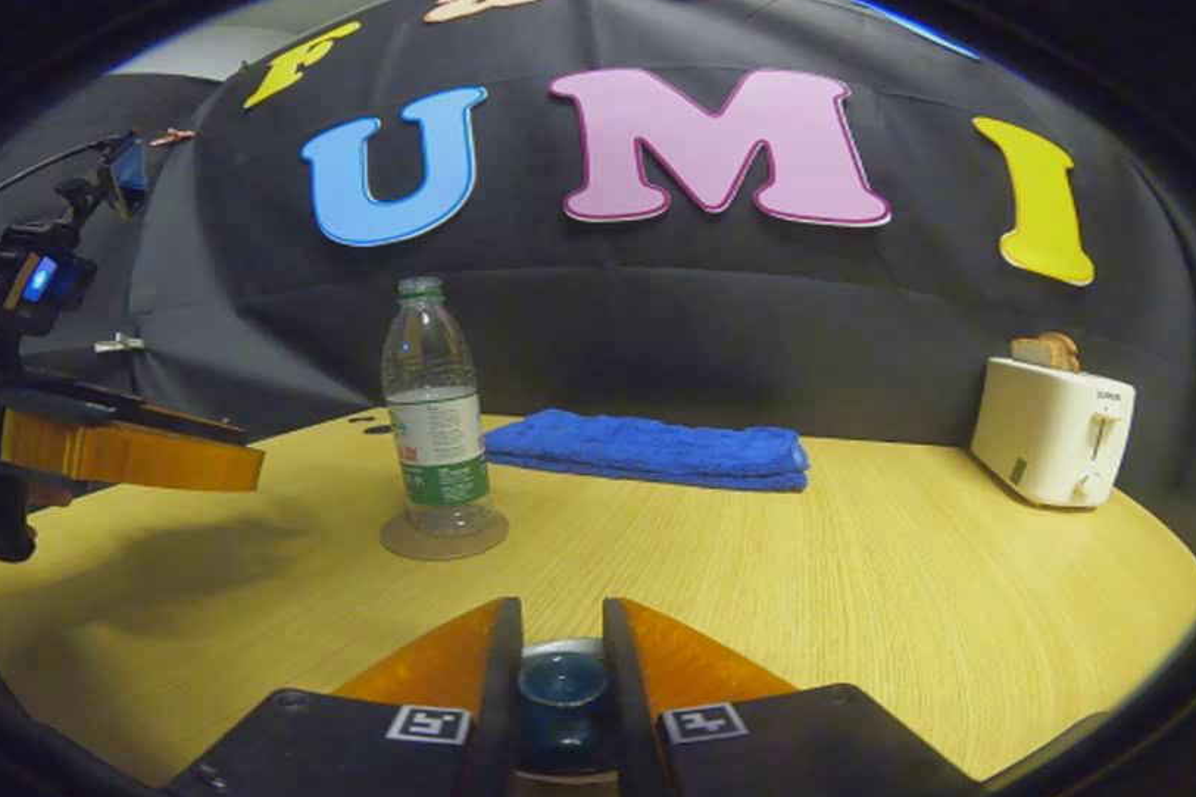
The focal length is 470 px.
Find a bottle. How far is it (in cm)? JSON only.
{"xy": [428, 374], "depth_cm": 31.9}
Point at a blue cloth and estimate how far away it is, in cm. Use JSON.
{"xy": [618, 447], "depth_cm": 51.6}
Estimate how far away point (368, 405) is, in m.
0.798
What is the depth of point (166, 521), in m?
0.378
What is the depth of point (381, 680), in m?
0.086
